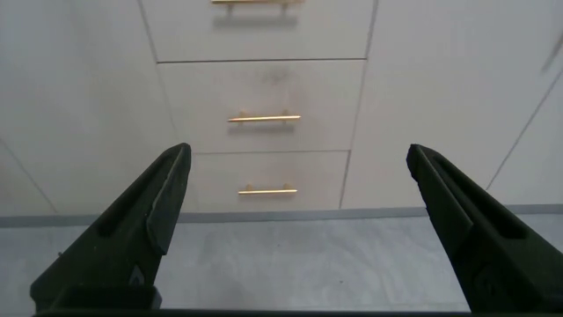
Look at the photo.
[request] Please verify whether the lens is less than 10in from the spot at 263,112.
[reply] no
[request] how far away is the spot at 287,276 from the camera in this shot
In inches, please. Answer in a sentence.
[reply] I'd estimate 31.6in.
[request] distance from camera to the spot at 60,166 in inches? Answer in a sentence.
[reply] It's about 29.6in away.
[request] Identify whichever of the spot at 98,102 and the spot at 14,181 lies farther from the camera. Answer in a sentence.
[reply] The more distant is the spot at 14,181.
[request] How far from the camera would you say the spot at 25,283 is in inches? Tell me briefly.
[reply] Around 30.7in.
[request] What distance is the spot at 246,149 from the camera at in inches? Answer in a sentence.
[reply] It's 28.7in away.
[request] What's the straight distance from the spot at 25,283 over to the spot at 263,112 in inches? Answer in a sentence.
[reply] It comes to 31.8in.
